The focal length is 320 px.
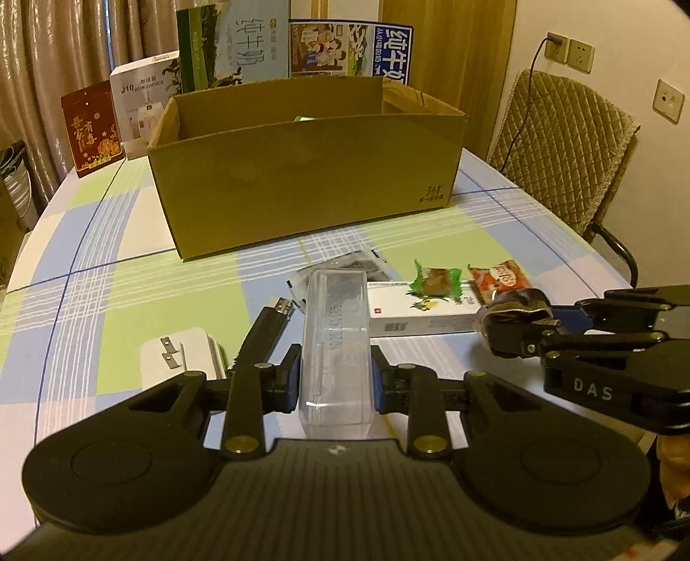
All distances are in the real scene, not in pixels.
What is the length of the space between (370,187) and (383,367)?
0.26 meters

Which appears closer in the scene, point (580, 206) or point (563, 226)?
point (563, 226)

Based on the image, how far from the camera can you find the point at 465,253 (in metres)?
0.34

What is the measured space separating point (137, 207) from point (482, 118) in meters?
1.04

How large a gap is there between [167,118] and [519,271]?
41.2cm

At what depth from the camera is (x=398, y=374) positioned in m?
0.10

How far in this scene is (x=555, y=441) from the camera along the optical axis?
51 mm

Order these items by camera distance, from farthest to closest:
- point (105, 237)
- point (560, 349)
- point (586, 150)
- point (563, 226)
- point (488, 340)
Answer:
point (586, 150)
point (563, 226)
point (105, 237)
point (488, 340)
point (560, 349)

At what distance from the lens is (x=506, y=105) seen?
2.674ft

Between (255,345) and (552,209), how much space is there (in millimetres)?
898

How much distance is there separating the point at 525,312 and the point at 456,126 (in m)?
0.24

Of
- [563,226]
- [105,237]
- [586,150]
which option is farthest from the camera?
[586,150]

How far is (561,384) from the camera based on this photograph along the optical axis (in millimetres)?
110

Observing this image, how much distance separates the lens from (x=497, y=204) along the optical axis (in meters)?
0.43

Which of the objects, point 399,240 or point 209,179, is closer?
point 209,179

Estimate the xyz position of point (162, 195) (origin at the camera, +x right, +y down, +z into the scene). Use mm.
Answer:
(-159, -71, 257)

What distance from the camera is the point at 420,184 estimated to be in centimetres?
36.3

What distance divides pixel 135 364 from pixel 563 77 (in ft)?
3.58

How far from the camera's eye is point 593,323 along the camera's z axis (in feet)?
0.51

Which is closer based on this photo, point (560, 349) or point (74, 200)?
point (560, 349)

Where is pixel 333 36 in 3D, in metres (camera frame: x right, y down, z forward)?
(-0.007, -0.486, 0.528)

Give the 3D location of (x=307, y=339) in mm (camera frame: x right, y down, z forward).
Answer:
(-12, 28, 135)

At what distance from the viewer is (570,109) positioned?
0.62 meters
